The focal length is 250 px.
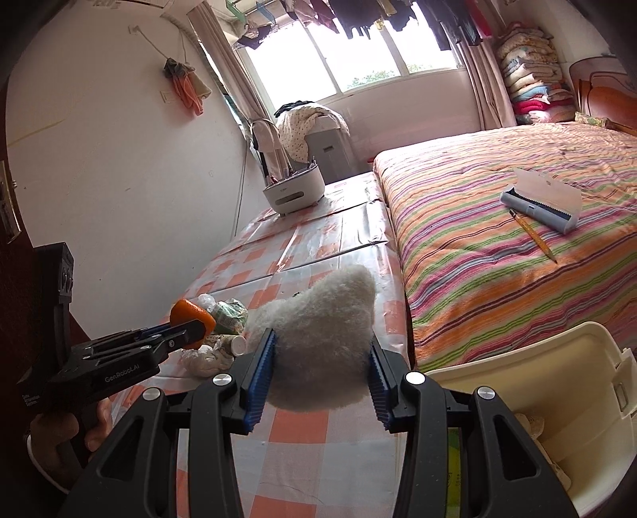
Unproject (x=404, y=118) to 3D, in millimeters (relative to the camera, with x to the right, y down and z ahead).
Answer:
(911, -1611, 2107)

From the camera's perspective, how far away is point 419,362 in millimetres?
235

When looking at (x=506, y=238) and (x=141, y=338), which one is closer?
(x=141, y=338)

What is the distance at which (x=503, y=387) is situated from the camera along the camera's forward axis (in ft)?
0.500

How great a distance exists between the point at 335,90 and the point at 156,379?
9.135ft

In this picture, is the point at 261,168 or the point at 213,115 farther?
the point at 261,168

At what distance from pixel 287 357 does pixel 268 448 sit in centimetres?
14.2

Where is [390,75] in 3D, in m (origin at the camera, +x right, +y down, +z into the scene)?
(0.773, -2.090, 1.912)

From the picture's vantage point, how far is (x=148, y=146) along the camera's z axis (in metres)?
0.743

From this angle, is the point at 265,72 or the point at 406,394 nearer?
the point at 406,394

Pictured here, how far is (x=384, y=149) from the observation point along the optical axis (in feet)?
7.666

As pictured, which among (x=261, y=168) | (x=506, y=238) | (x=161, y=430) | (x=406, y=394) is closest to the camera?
(x=161, y=430)

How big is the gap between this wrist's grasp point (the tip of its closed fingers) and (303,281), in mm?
282

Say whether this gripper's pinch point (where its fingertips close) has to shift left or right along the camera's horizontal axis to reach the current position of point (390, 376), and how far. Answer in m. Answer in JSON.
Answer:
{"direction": "right", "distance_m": 0.025}

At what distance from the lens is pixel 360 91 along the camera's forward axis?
2.036 meters

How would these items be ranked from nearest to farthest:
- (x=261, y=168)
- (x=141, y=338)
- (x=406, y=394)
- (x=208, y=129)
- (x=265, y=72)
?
(x=406, y=394) < (x=141, y=338) < (x=208, y=129) < (x=261, y=168) < (x=265, y=72)

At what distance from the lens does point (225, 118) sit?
4.348ft

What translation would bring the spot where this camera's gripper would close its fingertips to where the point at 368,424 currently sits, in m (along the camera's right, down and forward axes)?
(0.039, 0.087, 0.037)

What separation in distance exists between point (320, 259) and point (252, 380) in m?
0.380

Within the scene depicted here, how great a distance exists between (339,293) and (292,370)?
41 mm

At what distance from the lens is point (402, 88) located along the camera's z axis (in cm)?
192.8

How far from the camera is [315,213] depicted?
28.58 inches

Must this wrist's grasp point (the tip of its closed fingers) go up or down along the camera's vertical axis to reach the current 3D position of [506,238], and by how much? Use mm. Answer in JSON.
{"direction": "up", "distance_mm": 82}

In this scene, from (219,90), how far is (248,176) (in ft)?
2.382

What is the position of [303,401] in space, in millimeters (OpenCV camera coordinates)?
(-7, 61, 104)

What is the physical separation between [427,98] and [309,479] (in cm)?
291.2

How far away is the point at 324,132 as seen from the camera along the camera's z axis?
185.9cm
